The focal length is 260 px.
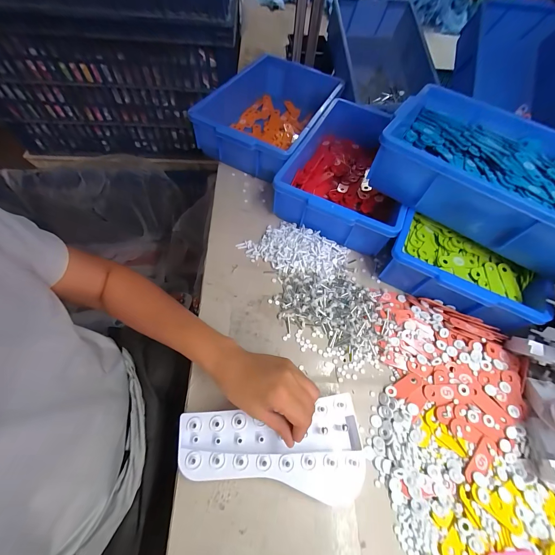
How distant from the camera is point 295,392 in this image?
291mm

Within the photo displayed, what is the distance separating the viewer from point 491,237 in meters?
0.422

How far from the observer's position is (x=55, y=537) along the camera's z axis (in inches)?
11.35

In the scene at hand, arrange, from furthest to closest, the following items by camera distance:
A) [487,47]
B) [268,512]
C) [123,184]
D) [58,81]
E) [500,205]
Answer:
[123,184]
[58,81]
[487,47]
[500,205]
[268,512]

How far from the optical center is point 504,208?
37.9 cm

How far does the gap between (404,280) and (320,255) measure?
6.27 inches

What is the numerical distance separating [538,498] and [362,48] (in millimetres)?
1171

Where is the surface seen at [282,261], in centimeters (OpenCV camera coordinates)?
(0.9, -3.0, 48.4)

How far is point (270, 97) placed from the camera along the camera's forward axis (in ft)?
2.608

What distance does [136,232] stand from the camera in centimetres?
115.6

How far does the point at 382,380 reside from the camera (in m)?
0.407

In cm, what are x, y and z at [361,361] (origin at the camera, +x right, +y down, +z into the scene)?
(13.7, 13.7, 41.9)

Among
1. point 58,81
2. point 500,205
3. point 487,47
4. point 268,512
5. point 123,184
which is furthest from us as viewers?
point 123,184

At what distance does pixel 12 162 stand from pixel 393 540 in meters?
1.525

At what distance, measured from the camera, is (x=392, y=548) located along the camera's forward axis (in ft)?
1.023

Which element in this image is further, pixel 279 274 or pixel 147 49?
pixel 147 49

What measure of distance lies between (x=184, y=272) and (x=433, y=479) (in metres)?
1.165

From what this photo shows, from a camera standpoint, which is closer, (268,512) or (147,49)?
(268,512)

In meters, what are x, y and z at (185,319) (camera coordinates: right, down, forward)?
(-0.129, 0.059, 0.361)

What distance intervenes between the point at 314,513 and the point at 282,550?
0.173 feet

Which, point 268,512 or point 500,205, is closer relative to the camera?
point 268,512

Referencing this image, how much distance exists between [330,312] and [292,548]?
30.0 cm

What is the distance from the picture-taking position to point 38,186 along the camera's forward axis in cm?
95.1
